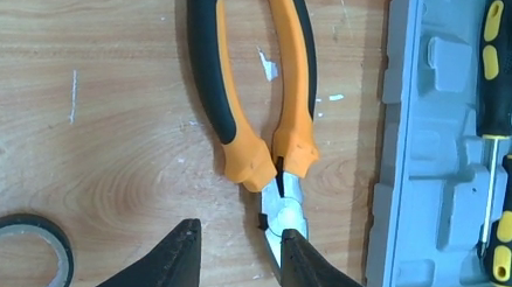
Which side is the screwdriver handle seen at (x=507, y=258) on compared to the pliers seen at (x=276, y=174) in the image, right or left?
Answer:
right
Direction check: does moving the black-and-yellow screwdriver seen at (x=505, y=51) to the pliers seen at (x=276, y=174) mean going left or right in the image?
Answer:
left
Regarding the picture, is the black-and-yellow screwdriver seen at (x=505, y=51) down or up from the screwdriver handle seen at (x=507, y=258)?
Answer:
up
